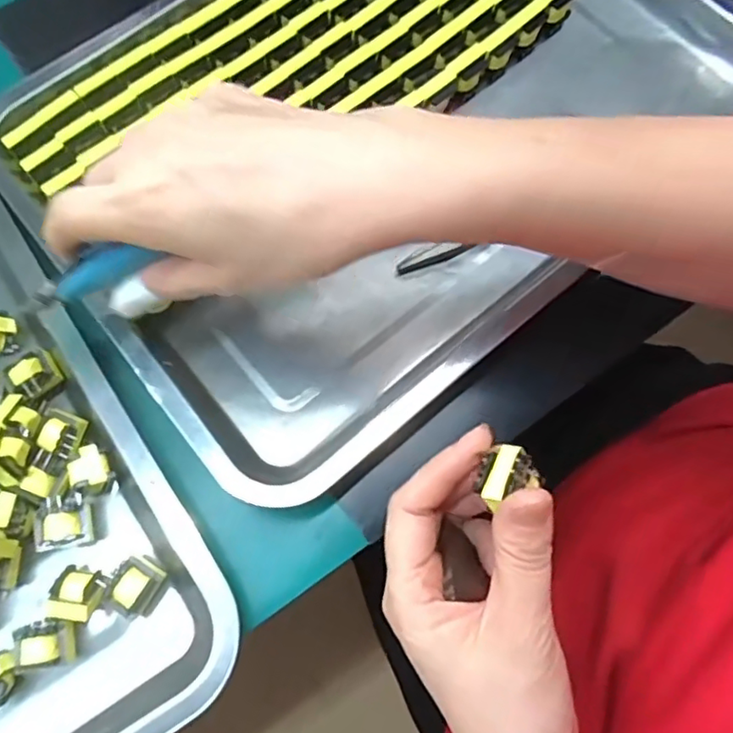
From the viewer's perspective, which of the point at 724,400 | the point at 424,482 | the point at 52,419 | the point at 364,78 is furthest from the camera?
the point at 724,400

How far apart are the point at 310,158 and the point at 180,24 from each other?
22.2 cm

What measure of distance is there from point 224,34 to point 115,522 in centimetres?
29.3

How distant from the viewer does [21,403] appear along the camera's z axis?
282mm

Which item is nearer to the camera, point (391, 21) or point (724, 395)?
point (391, 21)

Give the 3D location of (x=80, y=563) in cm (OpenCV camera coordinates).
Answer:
(-14.4, 9.8, 27.9)

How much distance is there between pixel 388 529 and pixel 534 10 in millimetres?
323

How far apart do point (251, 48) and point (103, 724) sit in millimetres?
371

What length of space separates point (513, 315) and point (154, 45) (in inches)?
10.38

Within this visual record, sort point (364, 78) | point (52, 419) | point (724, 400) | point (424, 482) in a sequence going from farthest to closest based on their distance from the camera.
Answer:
1. point (724, 400)
2. point (364, 78)
3. point (52, 419)
4. point (424, 482)

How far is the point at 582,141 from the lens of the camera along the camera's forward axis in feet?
0.76

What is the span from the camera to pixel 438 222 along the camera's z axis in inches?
8.41

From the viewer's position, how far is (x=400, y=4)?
37.3cm

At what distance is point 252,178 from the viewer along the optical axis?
0.656ft

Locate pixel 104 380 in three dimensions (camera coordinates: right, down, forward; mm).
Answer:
(-135, 8, 290)

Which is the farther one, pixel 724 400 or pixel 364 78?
pixel 724 400

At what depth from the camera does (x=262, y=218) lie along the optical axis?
20.2cm

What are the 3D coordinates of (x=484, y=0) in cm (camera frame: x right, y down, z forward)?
(6.7, -22.0, 37.5)

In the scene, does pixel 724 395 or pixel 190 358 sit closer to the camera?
pixel 190 358

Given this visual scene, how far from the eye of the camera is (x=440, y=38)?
0.37 metres

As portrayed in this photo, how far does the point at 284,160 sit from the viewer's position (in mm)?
203

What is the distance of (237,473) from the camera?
27.1 cm

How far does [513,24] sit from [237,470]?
0.31 meters
